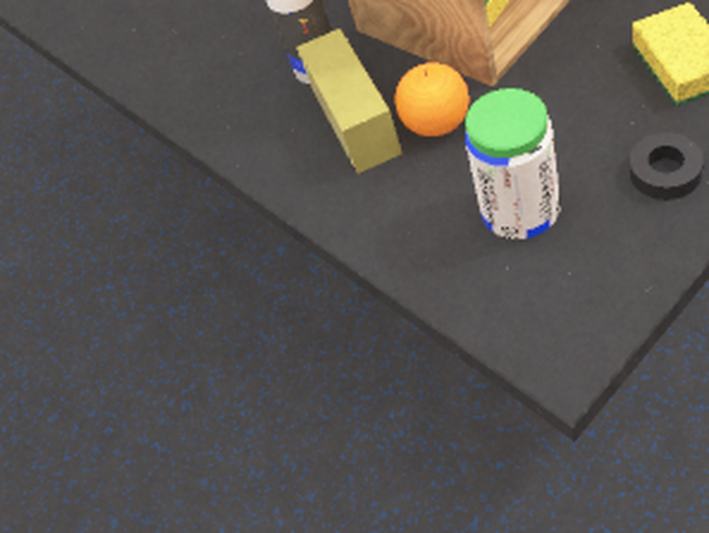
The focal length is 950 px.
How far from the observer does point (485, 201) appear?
0.818m

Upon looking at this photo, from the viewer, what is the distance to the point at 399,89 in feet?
2.984

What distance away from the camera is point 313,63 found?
3.102 feet

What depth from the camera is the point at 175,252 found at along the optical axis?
1.921 m

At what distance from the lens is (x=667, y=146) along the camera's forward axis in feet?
2.768

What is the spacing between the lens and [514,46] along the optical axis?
0.972m

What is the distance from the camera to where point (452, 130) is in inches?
36.29

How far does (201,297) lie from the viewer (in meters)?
1.842

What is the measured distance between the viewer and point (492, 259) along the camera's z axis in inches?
33.14
